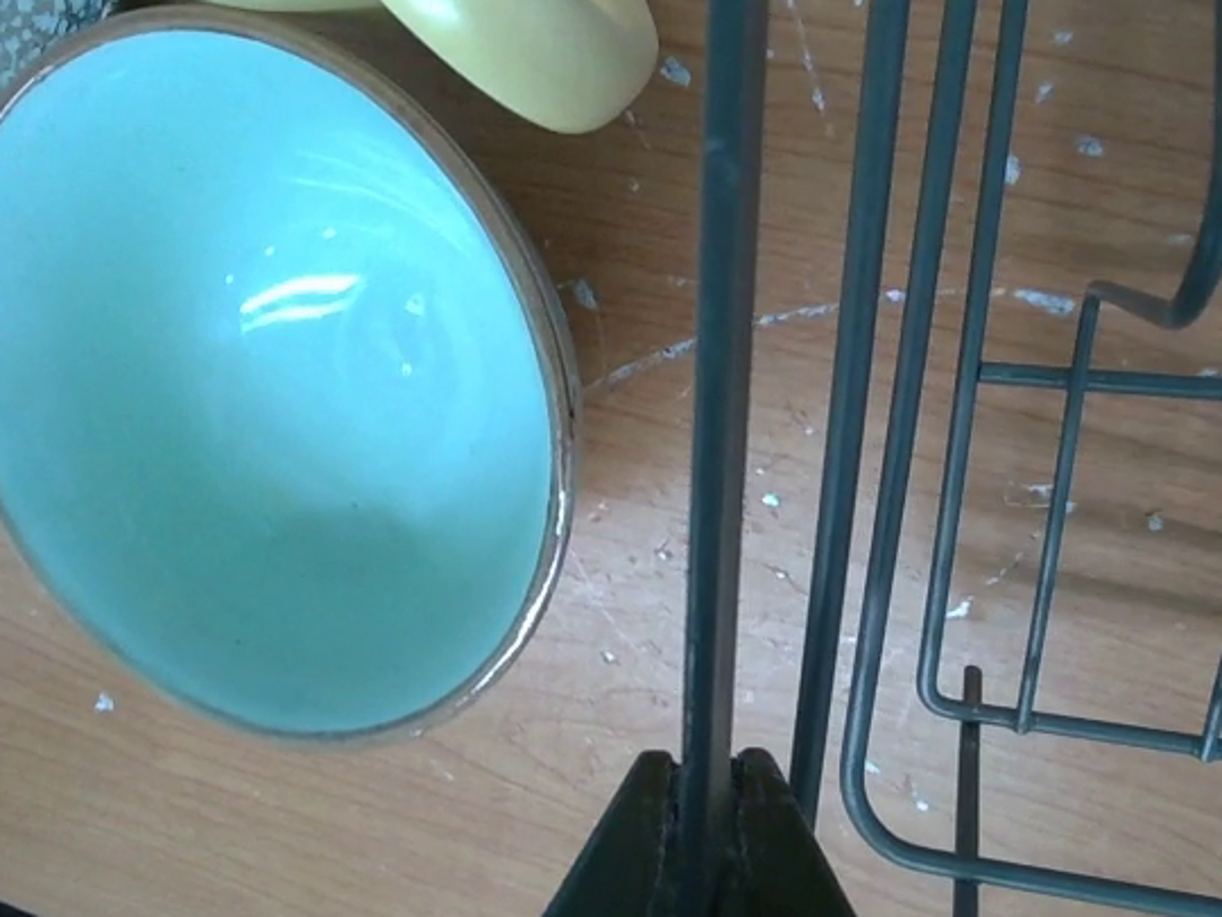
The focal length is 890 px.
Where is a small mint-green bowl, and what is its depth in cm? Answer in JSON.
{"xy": [241, 372], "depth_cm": 18.1}
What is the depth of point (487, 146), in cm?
18.1
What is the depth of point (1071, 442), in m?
0.165
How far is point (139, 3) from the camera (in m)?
0.180
